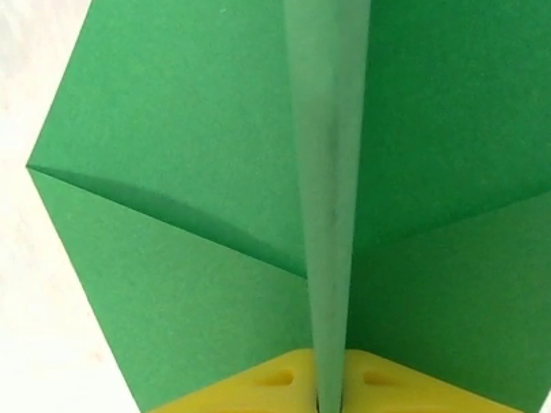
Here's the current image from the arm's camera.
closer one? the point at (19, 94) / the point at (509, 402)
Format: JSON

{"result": "point at (509, 402)"}

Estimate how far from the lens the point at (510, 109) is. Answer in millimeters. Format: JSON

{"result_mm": 81}

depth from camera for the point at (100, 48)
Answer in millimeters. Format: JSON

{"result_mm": 98}

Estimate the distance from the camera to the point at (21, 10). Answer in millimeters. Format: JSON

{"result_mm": 166}

